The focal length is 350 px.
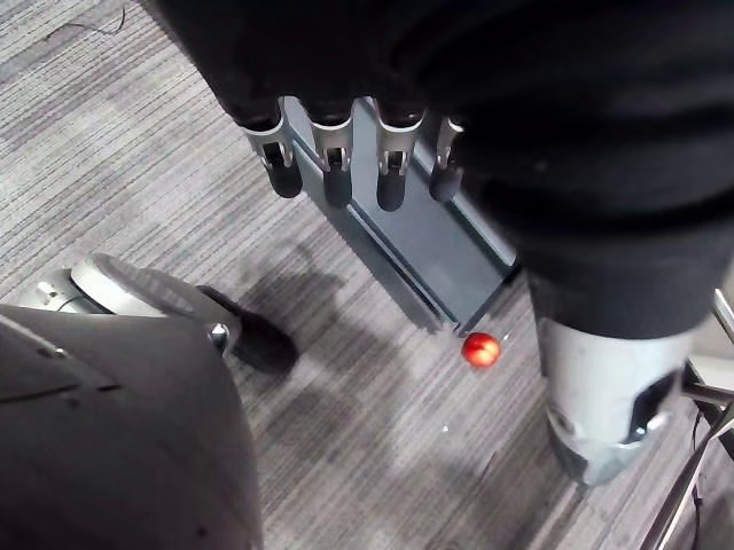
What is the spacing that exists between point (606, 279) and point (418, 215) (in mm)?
426

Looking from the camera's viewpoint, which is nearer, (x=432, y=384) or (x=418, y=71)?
(x=418, y=71)

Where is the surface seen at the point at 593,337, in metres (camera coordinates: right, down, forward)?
(0.052, 0.013, 0.084)

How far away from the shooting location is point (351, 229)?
519mm

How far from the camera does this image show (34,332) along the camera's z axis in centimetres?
12.2

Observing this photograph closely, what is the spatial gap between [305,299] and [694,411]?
90.9cm

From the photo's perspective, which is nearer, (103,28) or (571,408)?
(571,408)

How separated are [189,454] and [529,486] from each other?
730mm

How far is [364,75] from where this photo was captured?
74 millimetres

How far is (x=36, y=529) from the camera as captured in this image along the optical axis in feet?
0.204

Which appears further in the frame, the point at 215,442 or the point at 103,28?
the point at 103,28

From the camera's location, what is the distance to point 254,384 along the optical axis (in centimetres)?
53.2

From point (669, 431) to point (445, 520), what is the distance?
557 mm

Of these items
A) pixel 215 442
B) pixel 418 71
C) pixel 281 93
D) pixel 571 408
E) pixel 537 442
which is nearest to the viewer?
pixel 418 71

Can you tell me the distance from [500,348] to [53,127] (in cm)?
75.5

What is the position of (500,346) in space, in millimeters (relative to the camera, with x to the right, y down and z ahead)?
(233, 117, 662)

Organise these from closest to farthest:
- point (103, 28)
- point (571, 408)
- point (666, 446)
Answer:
1. point (571, 408)
2. point (103, 28)
3. point (666, 446)

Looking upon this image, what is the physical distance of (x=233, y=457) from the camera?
0.465ft

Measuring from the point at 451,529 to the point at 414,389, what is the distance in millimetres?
254

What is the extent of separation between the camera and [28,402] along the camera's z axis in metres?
0.085

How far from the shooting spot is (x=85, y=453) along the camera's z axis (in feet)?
0.277

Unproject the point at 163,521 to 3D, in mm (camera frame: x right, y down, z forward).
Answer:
(-55, 61, 89)

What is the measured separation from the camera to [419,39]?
56 mm
